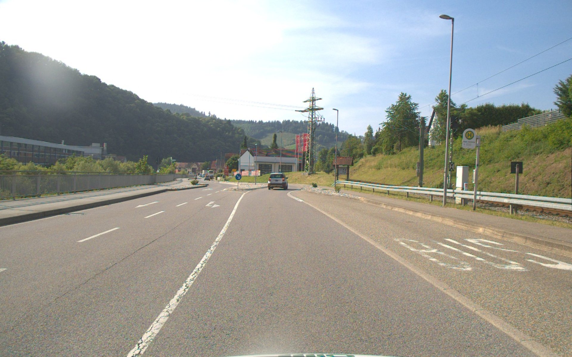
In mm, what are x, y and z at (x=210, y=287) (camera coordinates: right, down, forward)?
(-1094, 1453, 6543)

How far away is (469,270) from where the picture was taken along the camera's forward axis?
7.64 metres

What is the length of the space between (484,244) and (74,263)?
8.24 m

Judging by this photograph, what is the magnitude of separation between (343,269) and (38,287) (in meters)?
4.40

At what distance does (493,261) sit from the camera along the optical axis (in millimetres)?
8412

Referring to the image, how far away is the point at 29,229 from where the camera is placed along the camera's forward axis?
12828 millimetres

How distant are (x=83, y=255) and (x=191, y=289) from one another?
359 cm

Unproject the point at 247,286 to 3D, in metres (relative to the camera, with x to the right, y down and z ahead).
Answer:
(-0.60, 1.48, 6.72)

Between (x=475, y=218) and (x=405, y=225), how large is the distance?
6.90ft

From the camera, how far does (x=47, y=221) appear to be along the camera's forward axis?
14922 millimetres

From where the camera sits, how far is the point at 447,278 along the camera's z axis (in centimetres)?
709

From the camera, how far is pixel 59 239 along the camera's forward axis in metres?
10.8

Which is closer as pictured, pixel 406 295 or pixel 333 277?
pixel 406 295

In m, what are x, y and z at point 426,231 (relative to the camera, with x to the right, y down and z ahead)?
(3.58, 1.41, 12.71)

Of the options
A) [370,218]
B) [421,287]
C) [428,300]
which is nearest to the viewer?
[428,300]

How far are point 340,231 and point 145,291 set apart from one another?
7.20 m

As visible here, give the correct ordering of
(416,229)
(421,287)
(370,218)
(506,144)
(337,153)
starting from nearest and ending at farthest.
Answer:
1. (421,287)
2. (416,229)
3. (370,218)
4. (506,144)
5. (337,153)

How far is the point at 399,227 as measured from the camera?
1364 cm

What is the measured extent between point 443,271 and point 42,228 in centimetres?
1059

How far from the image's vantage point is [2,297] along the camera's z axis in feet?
19.4

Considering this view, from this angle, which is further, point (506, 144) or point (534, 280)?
point (506, 144)

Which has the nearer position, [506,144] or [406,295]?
[406,295]

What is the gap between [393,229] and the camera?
13202 millimetres
